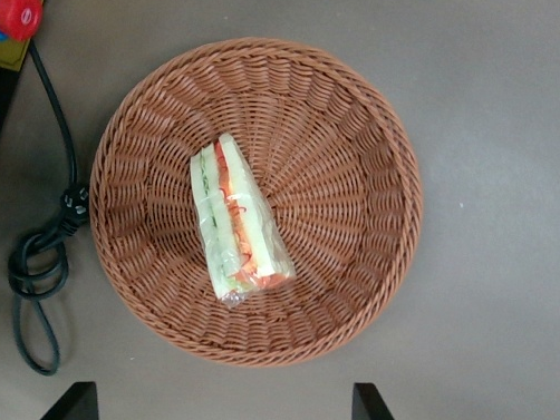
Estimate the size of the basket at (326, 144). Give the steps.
Real size ≈ 28.9 cm
Edges: (90, 202), (421, 202)
Apparent size = 421 − 90 = 331 px
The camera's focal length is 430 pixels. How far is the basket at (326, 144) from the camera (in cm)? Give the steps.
Distance = focal length × real size ÷ apparent size = 430 × 28.9 ÷ 331 = 37.5 cm
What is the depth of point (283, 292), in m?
0.439
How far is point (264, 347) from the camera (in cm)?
42.0
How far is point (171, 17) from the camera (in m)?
0.397
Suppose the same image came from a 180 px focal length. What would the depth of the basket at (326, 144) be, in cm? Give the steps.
Distance = focal length × real size ÷ apparent size = 180 × 28.9 ÷ 331 = 15.7 cm
